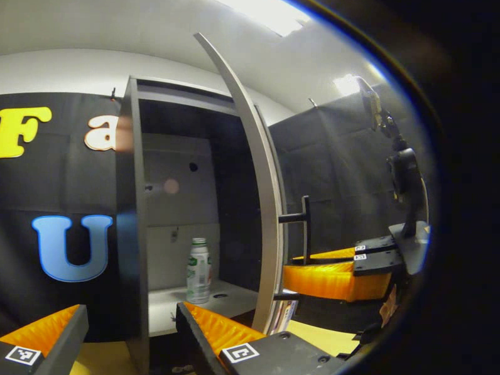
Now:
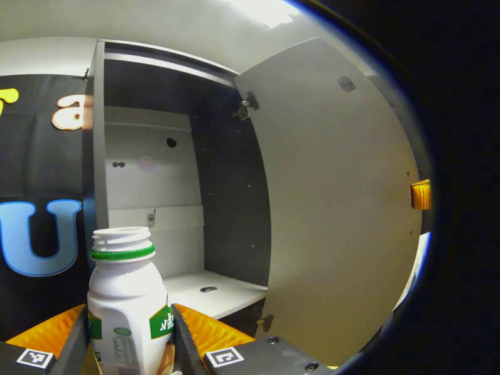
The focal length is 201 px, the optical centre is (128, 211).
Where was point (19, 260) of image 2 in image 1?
[55, 267]
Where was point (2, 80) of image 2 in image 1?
[34, 96]
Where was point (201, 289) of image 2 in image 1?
[214, 295]
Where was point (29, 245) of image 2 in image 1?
[64, 254]
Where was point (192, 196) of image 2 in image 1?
[210, 215]
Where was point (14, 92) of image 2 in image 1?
[47, 110]
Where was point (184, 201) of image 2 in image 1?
[203, 220]
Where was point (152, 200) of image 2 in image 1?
[176, 219]
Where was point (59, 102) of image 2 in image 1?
[90, 122]
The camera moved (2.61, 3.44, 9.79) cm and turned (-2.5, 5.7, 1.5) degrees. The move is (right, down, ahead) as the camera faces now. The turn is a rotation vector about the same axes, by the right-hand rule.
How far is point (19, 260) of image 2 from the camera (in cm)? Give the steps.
In image 1: (55, 267)
Lens distortion: too large to triangulate
Depth by eye ≈ 61.9 cm
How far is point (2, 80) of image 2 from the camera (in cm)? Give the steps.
In image 1: (34, 96)
Lens distortion: too large to triangulate
Depth by eye ≈ 62.4 cm
